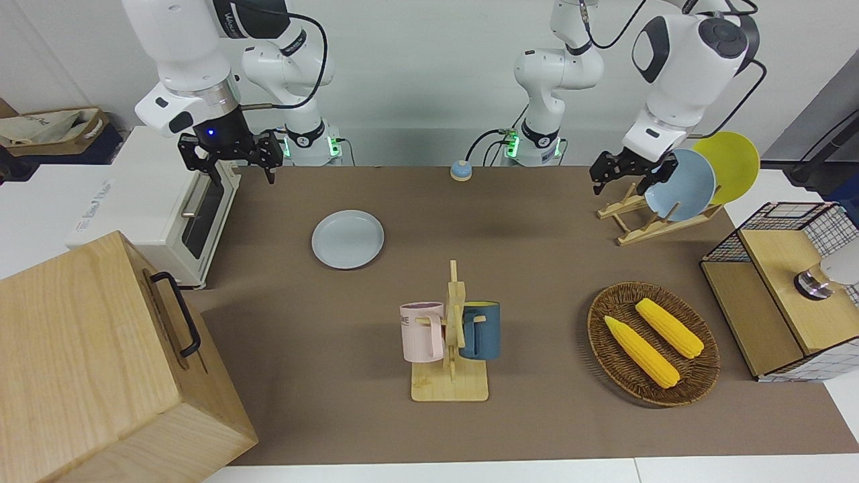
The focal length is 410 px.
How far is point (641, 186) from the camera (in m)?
0.84
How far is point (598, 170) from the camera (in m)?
0.78
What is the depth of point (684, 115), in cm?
63.5
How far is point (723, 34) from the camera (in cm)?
55.8
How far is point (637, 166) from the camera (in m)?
0.77
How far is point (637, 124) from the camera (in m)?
0.67
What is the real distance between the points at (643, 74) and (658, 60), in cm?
3.5
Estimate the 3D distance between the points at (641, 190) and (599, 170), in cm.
13.0
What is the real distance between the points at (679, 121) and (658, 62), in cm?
9.6
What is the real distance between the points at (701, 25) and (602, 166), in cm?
26.3
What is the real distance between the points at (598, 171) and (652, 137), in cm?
13.5
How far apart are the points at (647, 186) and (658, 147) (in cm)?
19.2
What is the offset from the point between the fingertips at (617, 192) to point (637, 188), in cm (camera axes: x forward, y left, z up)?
0.2, -4.4, 0.9
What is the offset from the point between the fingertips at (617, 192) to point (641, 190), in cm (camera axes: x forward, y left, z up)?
-1.3, -4.5, 0.1
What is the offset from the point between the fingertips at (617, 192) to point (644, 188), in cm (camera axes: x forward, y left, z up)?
-2.3, -4.5, 0.5
